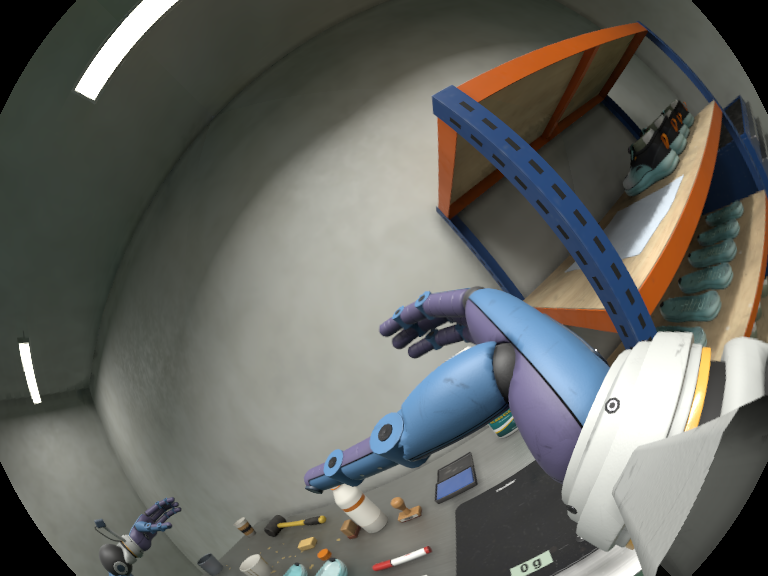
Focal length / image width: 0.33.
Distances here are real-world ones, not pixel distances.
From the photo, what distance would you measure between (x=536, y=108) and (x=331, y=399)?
1004mm

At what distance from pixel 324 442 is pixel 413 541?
474mm

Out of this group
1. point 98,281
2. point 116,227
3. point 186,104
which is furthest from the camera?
point 98,281

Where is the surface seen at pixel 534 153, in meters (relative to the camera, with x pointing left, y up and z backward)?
(-0.175, 0.156, -0.230)

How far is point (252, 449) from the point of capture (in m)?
0.80

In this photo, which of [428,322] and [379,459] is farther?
[428,322]

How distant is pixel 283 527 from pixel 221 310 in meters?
0.91

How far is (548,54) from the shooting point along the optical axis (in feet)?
0.74

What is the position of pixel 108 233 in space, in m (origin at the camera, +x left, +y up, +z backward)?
(1.772, 0.351, -0.906)

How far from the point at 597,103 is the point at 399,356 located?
1.28 meters

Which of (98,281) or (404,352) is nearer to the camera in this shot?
(404,352)

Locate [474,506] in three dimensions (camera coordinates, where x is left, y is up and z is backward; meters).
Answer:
(-0.178, -0.429, -0.345)

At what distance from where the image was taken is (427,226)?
71.5 centimetres

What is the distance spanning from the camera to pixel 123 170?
0.75 metres

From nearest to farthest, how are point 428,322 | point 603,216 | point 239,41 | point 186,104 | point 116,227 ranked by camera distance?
point 428,322 → point 603,216 → point 239,41 → point 186,104 → point 116,227

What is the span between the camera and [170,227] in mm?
973

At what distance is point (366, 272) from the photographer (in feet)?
2.44

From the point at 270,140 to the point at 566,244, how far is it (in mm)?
1083

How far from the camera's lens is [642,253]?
0.23 metres

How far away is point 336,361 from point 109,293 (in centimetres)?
209.6

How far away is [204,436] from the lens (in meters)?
0.86

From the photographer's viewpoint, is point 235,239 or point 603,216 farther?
point 235,239

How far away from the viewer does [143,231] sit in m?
1.05
